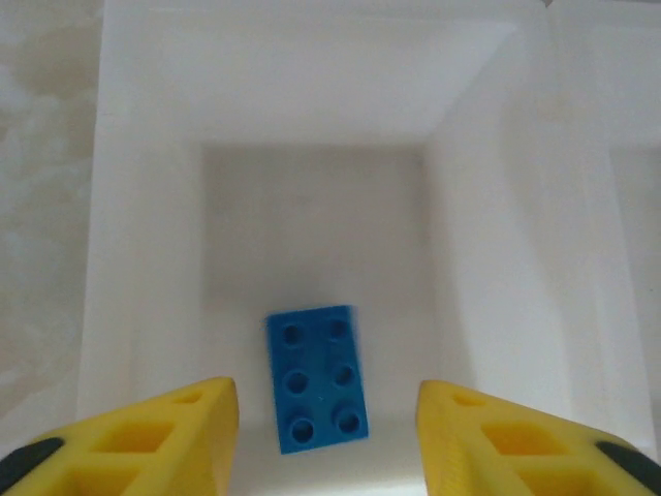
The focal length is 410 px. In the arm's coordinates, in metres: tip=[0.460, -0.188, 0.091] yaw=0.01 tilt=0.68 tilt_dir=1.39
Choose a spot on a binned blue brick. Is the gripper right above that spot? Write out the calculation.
Binned blue brick: at (316, 380)
Where the gripper would land: (305, 378)
Gap right in the image ≈ 0.004 m
Gap up in the image ≈ 0.000 m
Image right, in the arm's axes = (cos(yaw), sin(yaw)) = (cos(0.01), sin(0.01)) = (1.000, 0.010)
Image up, in the arm's axes = (-sin(yaw), cos(yaw)) = (-0.010, 1.000)
Move = gap right × image right + gap up × image up = 0.004 × (1.000, 0.010) + 0.000 × (-0.010, 1.000) = (0.004, 0.000) m
Goal = tip + move = (0.460, -0.188) + (0.004, 0.000) = (0.464, -0.188) m
Length of the move = √(0.004² + 0.000²) = 0.004 m
Lined up (within 0.02 m)? 0.004 < 0.02, so yes
